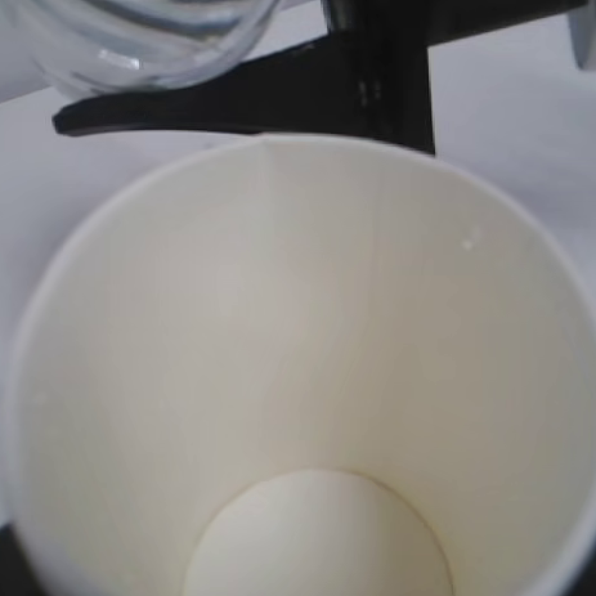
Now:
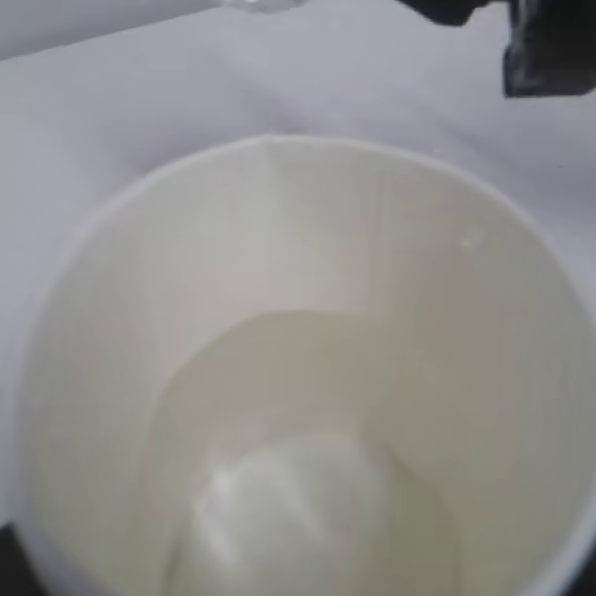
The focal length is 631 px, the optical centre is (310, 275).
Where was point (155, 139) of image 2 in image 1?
[56, 200]
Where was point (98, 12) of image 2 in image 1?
out of view
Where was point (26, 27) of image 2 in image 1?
out of view
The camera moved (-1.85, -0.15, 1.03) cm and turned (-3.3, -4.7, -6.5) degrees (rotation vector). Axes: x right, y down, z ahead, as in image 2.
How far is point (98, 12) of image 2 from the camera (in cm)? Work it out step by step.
Same point in image 1: out of view, so can't triangulate
Depth ~ 41.6 cm
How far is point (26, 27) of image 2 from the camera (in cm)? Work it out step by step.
Same point in image 1: out of view, so can't triangulate
Depth ~ 39.5 cm
